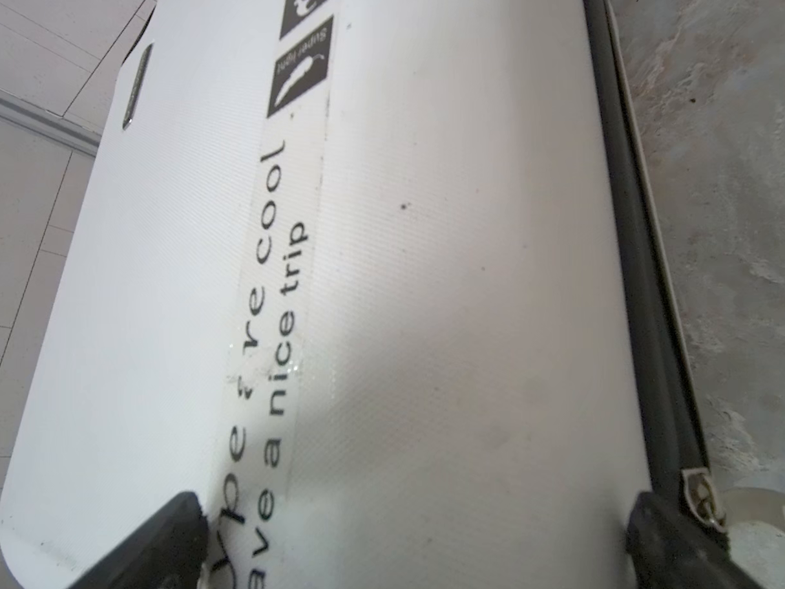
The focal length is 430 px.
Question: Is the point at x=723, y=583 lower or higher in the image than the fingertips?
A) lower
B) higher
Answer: A

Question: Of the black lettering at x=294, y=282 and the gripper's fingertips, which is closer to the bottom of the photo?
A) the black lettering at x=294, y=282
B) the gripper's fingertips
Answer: B

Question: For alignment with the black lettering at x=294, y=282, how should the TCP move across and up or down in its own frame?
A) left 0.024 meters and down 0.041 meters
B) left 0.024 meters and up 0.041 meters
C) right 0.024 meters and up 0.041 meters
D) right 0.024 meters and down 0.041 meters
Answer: B

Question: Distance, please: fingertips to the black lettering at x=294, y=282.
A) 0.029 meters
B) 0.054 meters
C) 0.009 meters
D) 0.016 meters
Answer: B

